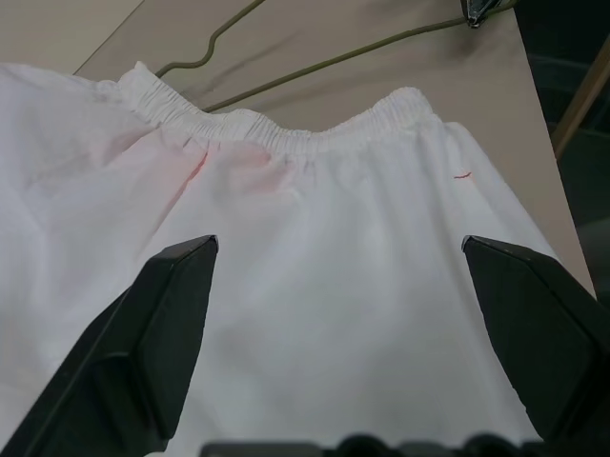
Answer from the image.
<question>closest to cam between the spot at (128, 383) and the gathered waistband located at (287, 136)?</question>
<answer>The spot at (128, 383)</answer>
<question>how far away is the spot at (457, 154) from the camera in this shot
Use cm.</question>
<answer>About 20.9 cm</answer>
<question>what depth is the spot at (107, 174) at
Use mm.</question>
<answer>About 229 mm</answer>
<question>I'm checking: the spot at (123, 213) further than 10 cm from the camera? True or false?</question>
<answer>True</answer>
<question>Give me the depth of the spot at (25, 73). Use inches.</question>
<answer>About 9.8 in</answer>
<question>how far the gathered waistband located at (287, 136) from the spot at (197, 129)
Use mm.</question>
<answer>About 62 mm</answer>
